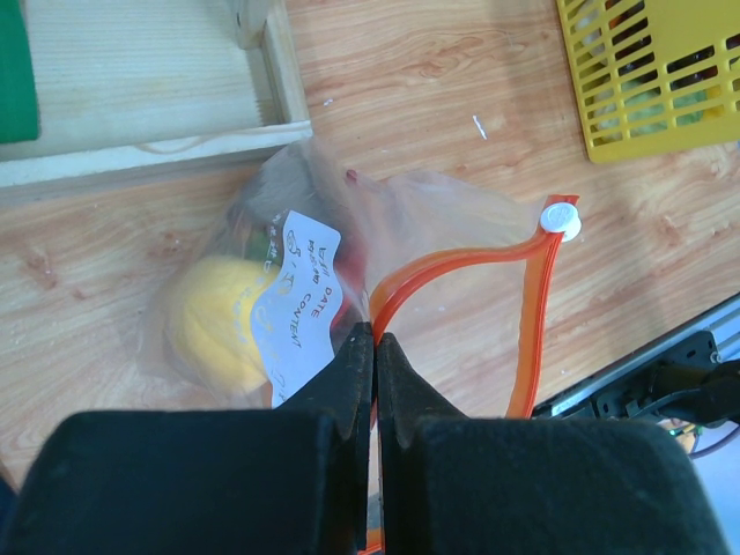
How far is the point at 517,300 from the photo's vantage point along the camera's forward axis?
471mm

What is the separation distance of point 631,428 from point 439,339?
412 millimetres

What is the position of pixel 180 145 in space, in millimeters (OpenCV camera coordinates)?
(-138, -96, 315)

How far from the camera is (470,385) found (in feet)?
1.488

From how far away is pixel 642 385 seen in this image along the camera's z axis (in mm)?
520

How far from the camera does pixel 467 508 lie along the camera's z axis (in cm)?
3.0

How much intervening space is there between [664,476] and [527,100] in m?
0.509

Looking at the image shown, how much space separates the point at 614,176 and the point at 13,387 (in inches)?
23.84

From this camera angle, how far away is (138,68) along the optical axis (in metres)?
0.348

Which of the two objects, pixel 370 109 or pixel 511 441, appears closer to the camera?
pixel 511 441

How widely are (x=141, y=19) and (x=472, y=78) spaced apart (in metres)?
0.299

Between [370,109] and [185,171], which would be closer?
[185,171]

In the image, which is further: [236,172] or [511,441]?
[236,172]

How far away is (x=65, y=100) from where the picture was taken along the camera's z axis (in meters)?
0.332

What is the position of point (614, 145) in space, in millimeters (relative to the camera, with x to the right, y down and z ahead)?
(241, -138, 454)

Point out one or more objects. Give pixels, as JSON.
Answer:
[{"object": "zipper", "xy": [463, 260]}, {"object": "yellow fruit", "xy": [215, 324]}]

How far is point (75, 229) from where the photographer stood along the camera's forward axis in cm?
33.9

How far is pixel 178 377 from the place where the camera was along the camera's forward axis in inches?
14.20
